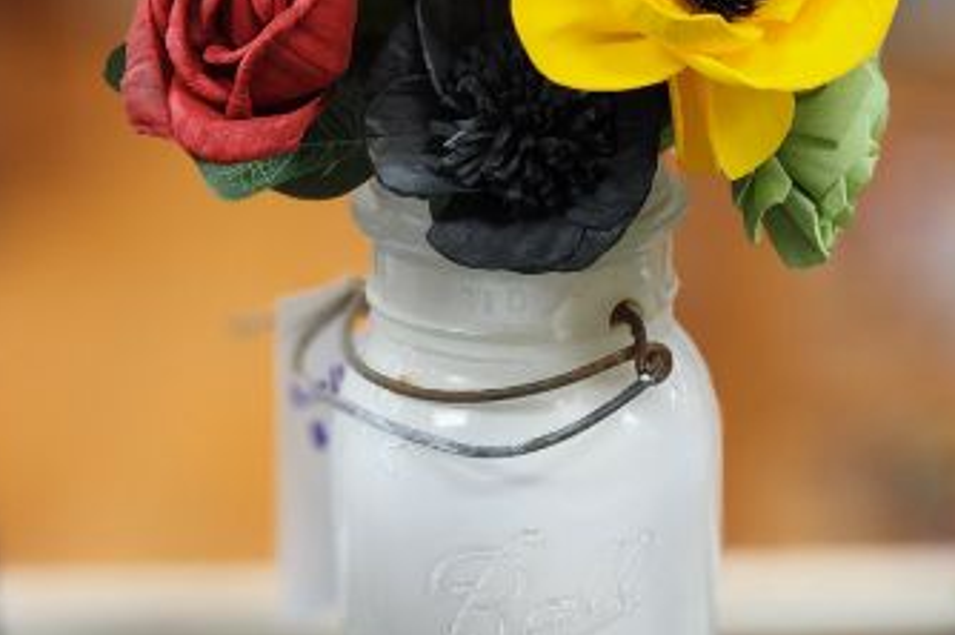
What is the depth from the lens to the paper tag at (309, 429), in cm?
82.9
